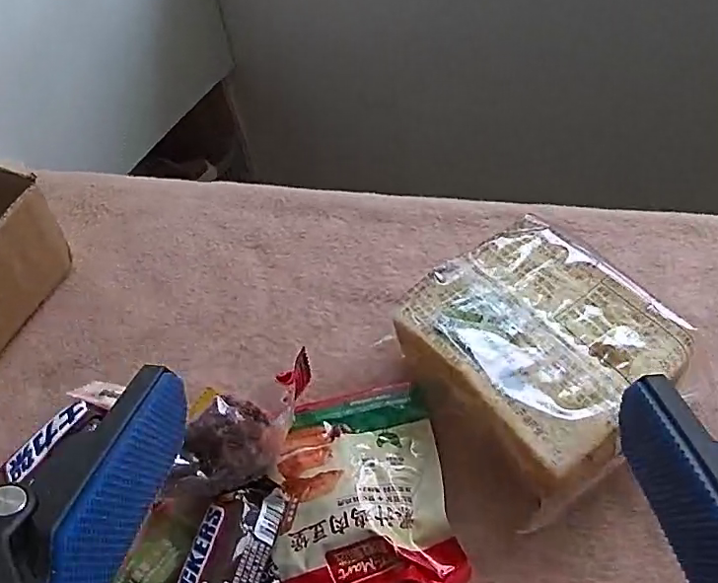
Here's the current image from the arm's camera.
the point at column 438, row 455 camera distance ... 0.231 meters.
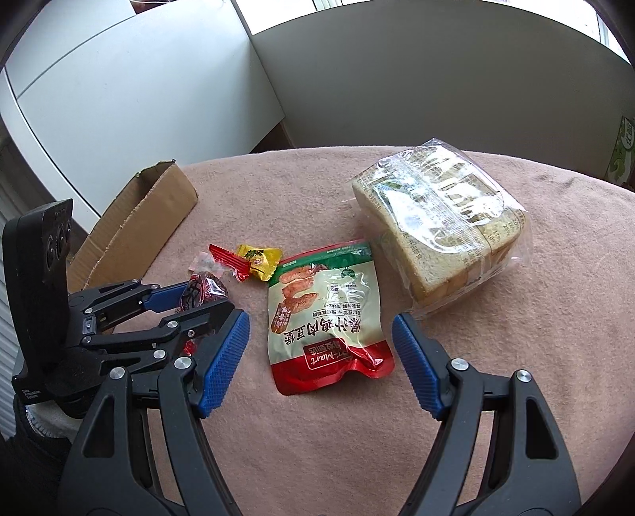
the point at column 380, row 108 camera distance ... 0.589 meters.
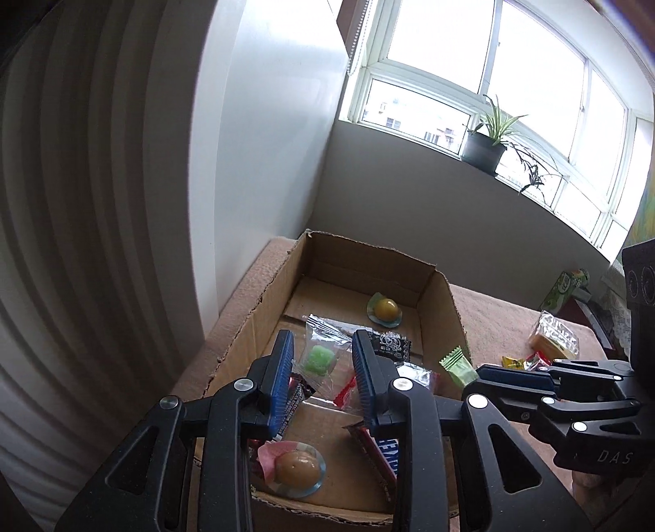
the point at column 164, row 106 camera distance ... 0.096 meters.
